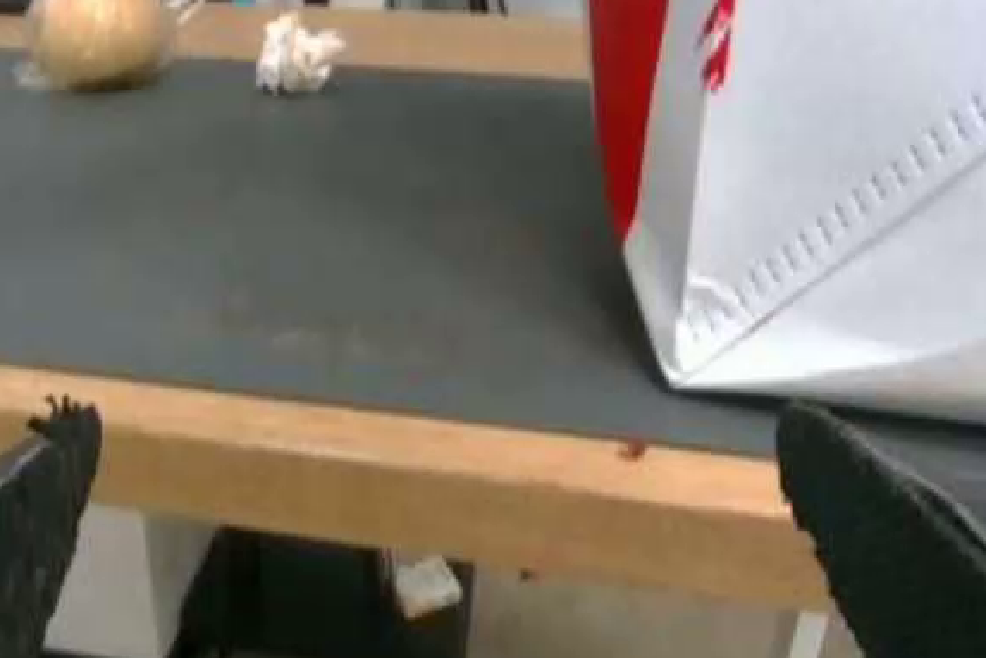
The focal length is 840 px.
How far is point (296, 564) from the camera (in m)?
1.46
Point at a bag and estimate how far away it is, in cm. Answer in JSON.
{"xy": [899, 43], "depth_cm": 20.5}
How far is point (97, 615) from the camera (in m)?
1.27
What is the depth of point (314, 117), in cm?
49.4
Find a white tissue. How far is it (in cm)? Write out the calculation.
Position in the image: (296, 57)
Edges: (264, 44), (329, 75)
Span in the image = sqrt((329 - 264)^2 + (75 - 44)^2) = 72 px
Physical span: about 4.4 cm
Distance = focal length * physical span / span in the image = 840 * 4.4 / 72 = 51.3 cm
